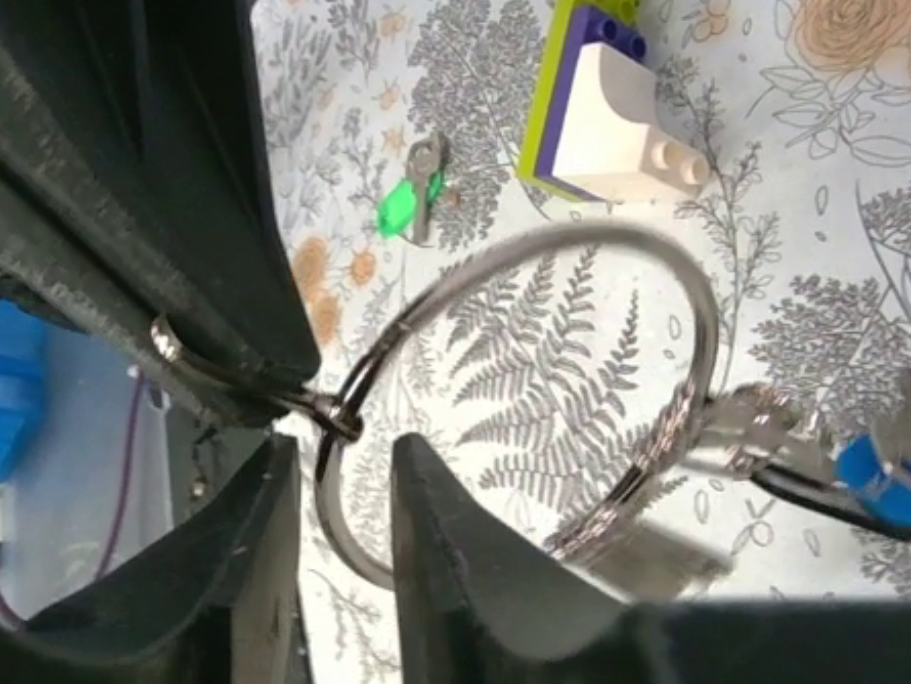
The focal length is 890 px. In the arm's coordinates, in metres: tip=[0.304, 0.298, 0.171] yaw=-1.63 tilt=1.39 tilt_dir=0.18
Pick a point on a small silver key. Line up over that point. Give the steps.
Small silver key: pixel (426, 150)
Going straight down, the gripper lands at: (343, 448)
Gap right in the picture ~ -0.150 m, after correcting for the viewing angle (in raw pixels, the point is right of the landing spot)
Gap up in the picture ~ 0.210 m
Picture right, in the arm's axes = (cos(yaw), sin(yaw)) = (cos(-1.63), sin(-1.63)) = (-0.059, -0.998)
Picture up, in the arm's axes = (-sin(yaw), cos(yaw)) = (0.998, -0.059)
Move = gap right * picture right + gap up * picture up = -0.150 * (-0.059, -0.998) + 0.210 * (0.998, -0.059) = (0.218, 0.137) m
Target = tip + move = (0.304, 0.298) + (0.218, 0.137) = (0.522, 0.435) m
Distance to move = sqrt(0.218**2 + 0.137**2) = 0.257 m
Lined up before moving (within 0.02 m)? 0.257 >= 0.02, so no
